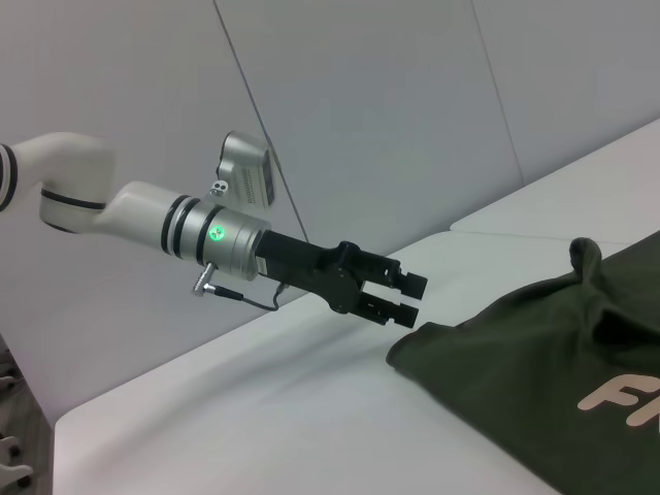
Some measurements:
- From the camera's point of view, which is nearer: the spot at pixel (533, 150) or the spot at pixel (310, 469)? Tell me briefly.
- Closer: the spot at pixel (310, 469)
- Which sits closer to the camera, the spot at pixel (510, 324) or the spot at pixel (100, 427), in this frame? Tell me briefly.
- Looks like the spot at pixel (510, 324).
- how far away is the spot at pixel (352, 116) from the camera in this shot
I need it in m. Tell me briefly.
- Its depth is about 0.909 meters.
- Give the depth of the spot at pixel (66, 70) relative to the camera. I need it in m. Tell me briefly.
- Maybe 0.757 meters.
- distance camera the spot at pixel (380, 218)
I need it in m. Tell me briefly.
- It's roughly 0.939 meters from the lens.
- Tell me the distance between the spot at pixel (510, 324) and the spot at pixel (66, 70). I need it in m. Tell me briefly.
- Just about 0.591 meters.
